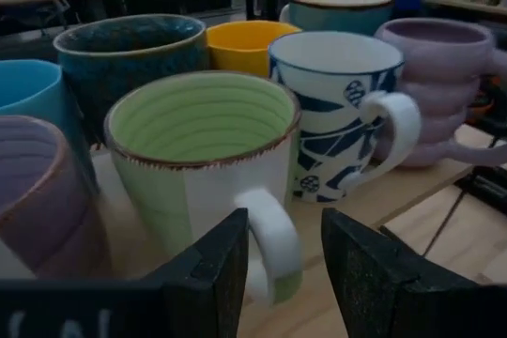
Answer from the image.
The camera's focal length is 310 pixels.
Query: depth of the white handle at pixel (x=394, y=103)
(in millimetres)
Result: 162
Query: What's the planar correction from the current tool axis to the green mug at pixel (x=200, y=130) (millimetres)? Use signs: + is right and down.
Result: (-47, -16)
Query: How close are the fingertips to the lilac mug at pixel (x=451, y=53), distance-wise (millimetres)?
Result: 174
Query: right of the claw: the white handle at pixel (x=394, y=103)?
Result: yes
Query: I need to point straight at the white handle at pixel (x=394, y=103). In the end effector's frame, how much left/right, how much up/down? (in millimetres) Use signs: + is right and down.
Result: (61, -34)
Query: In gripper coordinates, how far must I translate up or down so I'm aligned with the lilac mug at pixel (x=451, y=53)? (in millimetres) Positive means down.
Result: -61
